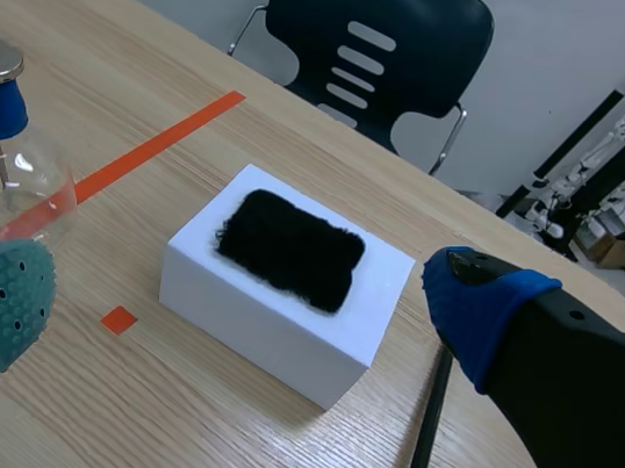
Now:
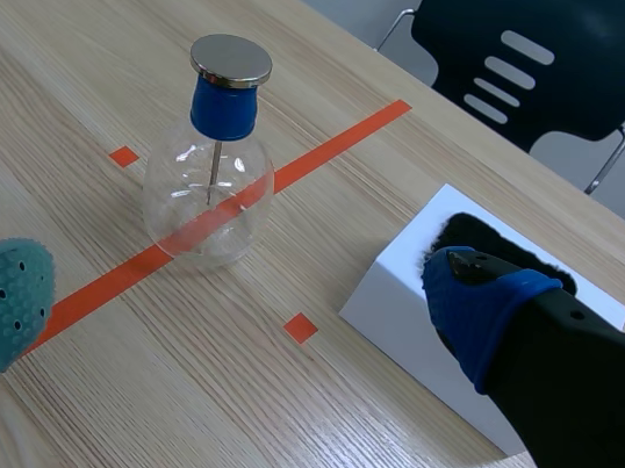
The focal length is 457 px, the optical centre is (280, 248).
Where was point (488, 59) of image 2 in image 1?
[340, 49]
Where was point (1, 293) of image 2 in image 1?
on the gripper
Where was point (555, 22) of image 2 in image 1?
[391, 11]
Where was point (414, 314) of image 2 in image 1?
[213, 290]
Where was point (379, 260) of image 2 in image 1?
[171, 243]
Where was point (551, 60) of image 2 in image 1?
[393, 47]
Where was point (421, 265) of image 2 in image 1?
[214, 243]
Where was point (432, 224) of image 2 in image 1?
[229, 203]
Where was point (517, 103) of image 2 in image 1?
[372, 89]
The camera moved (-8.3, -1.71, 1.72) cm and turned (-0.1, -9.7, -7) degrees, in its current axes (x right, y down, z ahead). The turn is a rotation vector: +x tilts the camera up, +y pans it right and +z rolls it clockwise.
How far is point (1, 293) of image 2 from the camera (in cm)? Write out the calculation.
Match in image 1: it moves with the camera, so can't triangulate
Depth ~ 9.5 cm
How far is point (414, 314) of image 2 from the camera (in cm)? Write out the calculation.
Match in image 1: (213, 290)
Lens distortion: small
Corrected for the turn = (213, 290) rotated by (0.1, 9.7, 7) degrees = (286, 285)
Disparity in x = 286 - 414 = -128 px
Pixels from centre = 286 - 280 = 6 px
Depth = (focal length * move right - pixels from centre * move ahead) / disparity = (457 * (-8.3) - 6 * 1.72) / (-128) = (-3793.1 - 10.32) / (-128) = -3803.42 / (-128) = 29.7 cm
